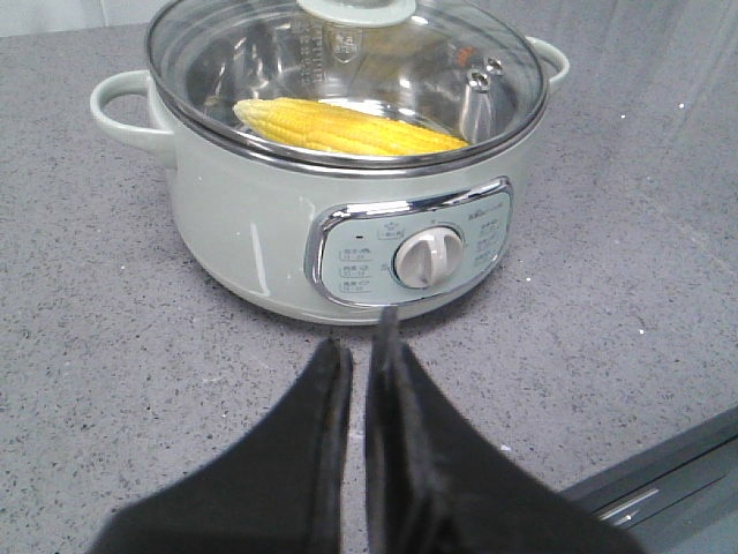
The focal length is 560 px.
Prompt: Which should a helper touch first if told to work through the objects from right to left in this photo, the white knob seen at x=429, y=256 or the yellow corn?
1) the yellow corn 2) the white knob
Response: 2

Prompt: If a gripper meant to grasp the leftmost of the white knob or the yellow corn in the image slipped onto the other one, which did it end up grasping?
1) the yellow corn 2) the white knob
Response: 2

